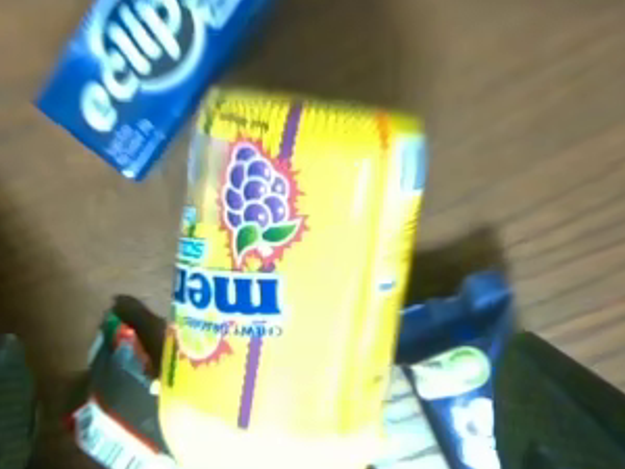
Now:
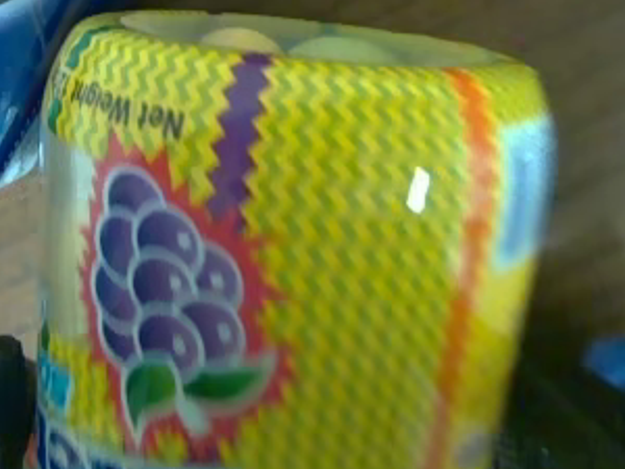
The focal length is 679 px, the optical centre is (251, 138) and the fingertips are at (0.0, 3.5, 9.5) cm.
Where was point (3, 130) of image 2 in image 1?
[153, 146]
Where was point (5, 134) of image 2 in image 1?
[154, 149]
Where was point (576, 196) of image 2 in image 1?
[462, 203]
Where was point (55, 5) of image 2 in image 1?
[190, 84]
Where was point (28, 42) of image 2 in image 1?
[174, 101]
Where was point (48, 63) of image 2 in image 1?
[183, 113]
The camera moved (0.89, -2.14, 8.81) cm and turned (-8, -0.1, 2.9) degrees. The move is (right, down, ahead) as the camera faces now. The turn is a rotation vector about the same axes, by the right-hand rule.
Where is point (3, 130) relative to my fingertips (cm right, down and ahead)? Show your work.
Same point in image 1: (153, 146)
Lens distortion: small
With the camera's turn undone = (153, 146) rotated by (8, 0.1, -2.9) degrees = (152, 56)
Disparity in x = 152 - 3 = 149 px
Pixels from centre = 152 - 251 = -99 px
Depth = (focal length · move right - pixels from centre · move ahead) / disparity = (679 · 0.89 - (-99) · 8.81) / 149 = (604.31 - (-872.19)) / 149 = 1476.5 / 149 = 9.9 cm
Right of the camera = (x - centre x) · depth / focal length = (3 - 251) · 9.9 / 679 = -3.6 cm
Down from the camera = (y - centre y) · depth / focal length = (130 - 138) · 9.9 / 679 = -0.1 cm
From the fingertips = (right, down, depth) - fingertips = (-3.6, -0.1, 9.9) - (0.0, 3.5, 9.5) = (-3.6, -3.6, 0.4) cm
Between the fingers? no
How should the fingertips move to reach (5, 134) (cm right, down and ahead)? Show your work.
Same point in image 1: (154, 149)
Lens distortion: small
With the camera's turn undone = (154, 149) rotated by (8, 0.1, -2.9) degrees = (153, 59)
Disparity in x = 153 - 5 = 148 px
Pixels from centre = 153 - 251 = -98 px
Depth = (focal length · move right - pixels from centre · move ahead) / disparity = (679 · 0.89 - (-98) · 8.81) / 148 = (604.31 - (-863.38)) / 148 = 1467.69 / 148 = 9.9 cm
Right of the camera = (x - centre x) · depth / focal length = (5 - 251) · 9.9 / 679 = -3.6 cm
Down from the camera = (y - centre y) · depth / focal length = (134 - 138) · 9.9 / 679 = -0.1 cm
From the fingertips = (right, down, depth) - fingertips = (-3.6, -0.1, 9.9) - (0.0, 3.5, 9.5) = (-3.6, -3.6, 0.4) cm
Between the fingers? no
